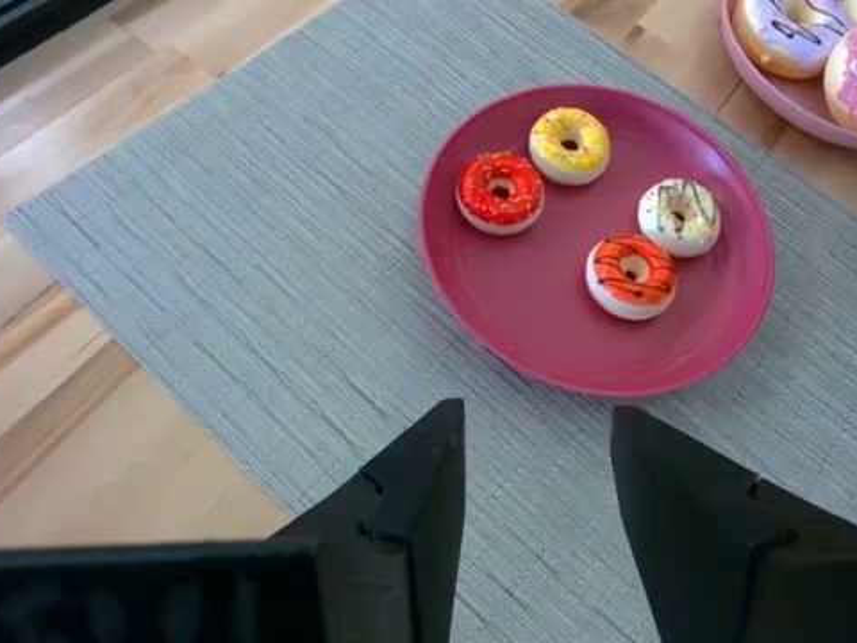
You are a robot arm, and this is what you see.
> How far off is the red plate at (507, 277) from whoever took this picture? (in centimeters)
about 32.7 centimeters
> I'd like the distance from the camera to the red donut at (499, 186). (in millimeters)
about 343 millimeters
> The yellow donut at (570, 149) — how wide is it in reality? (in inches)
about 1.9 inches
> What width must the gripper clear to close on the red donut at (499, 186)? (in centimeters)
about 4.9 centimeters
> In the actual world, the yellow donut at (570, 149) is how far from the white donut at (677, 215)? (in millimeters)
about 78 millimeters
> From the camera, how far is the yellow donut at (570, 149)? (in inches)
about 14.2 inches
